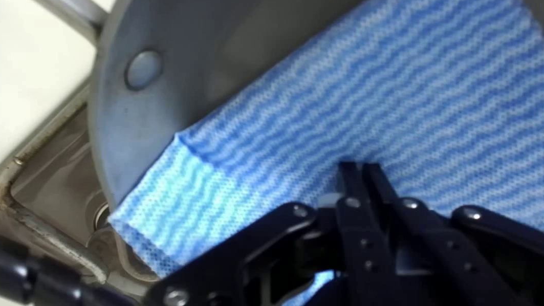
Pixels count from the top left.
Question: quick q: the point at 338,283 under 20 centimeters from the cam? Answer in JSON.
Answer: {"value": true}

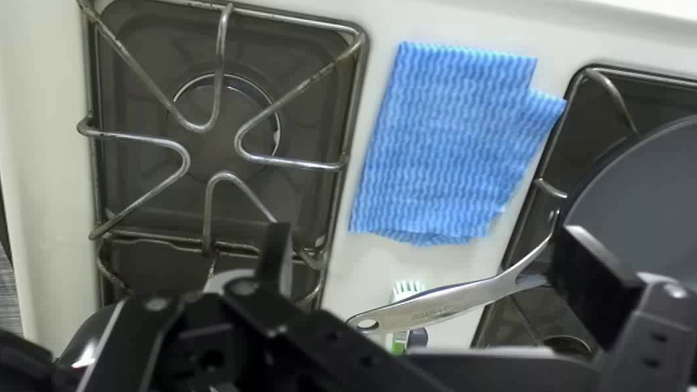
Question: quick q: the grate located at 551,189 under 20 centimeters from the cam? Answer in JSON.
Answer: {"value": false}

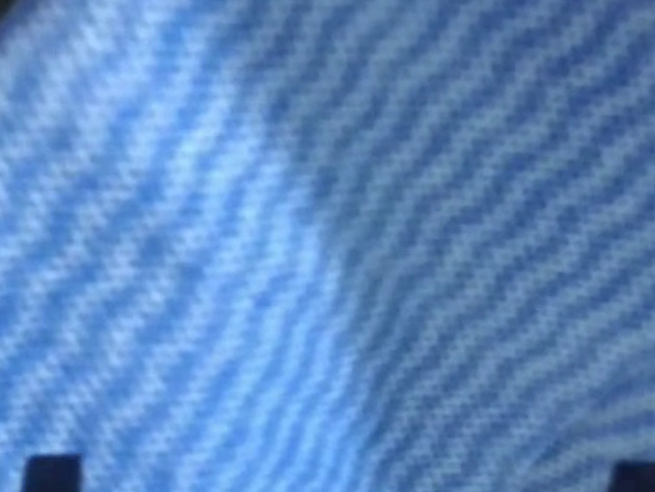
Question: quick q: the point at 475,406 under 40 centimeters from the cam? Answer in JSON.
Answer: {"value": true}

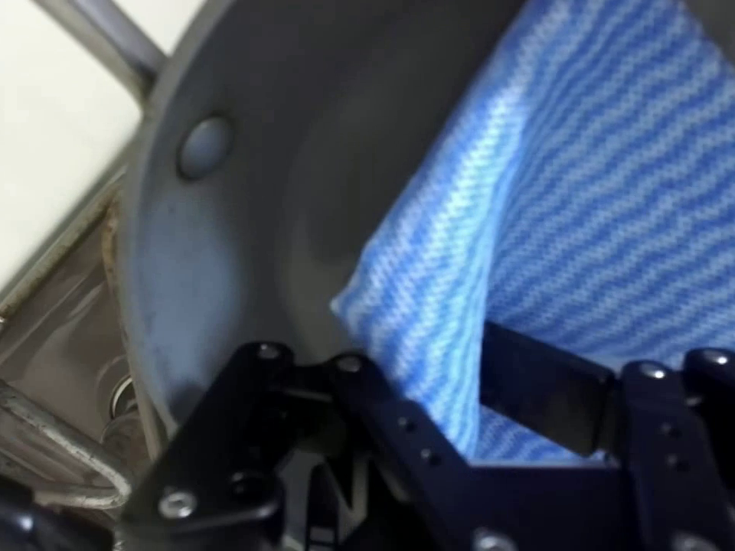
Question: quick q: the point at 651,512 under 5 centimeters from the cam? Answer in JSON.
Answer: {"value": false}

